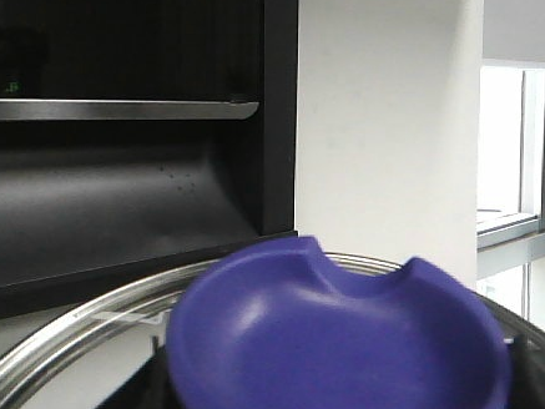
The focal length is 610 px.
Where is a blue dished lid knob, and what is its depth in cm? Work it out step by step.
Pixel: (341, 382)
Edges: (167, 337), (505, 403)
Size in the image = √((505 − 167)² + (403 − 337)²) = 344 px
Physical size ≈ 5.8 cm
Depth = focal length × physical size ÷ size in the image = 610 × 5.8 ÷ 344 = 10.3 cm
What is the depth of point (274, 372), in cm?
11.0
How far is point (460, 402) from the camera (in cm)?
10.6
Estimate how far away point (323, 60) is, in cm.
60.2
